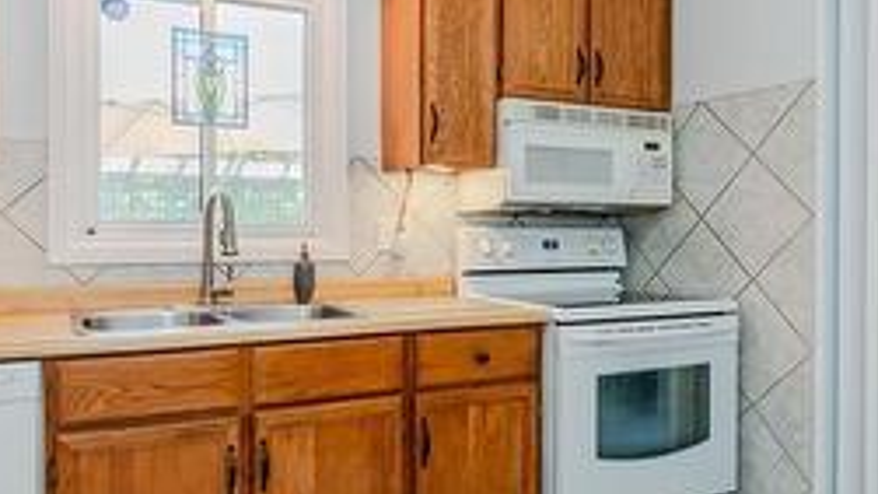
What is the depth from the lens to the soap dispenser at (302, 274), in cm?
263.7
